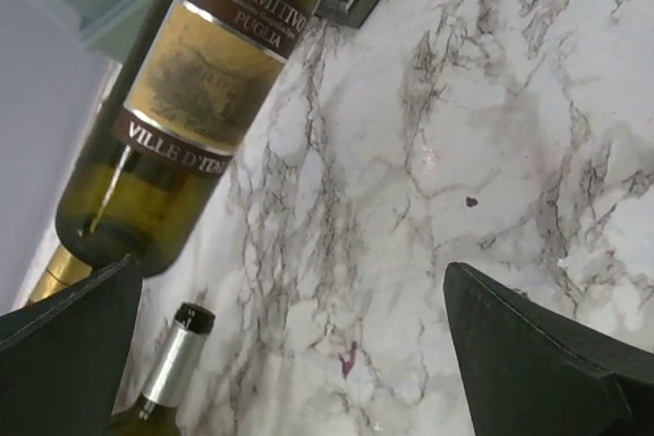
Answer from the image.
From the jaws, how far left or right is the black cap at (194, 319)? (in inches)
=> It comes to 3.1 inches left.
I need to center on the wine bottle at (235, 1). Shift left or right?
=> For the wine bottle at (235, 1), it's left.
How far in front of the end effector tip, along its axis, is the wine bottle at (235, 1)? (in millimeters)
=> 144 millimeters from the fingertips.
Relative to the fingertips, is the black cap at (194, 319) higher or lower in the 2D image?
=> The black cap at (194, 319) is lower in the 2D image.
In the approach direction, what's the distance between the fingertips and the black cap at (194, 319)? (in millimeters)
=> Approximately 94 millimeters.
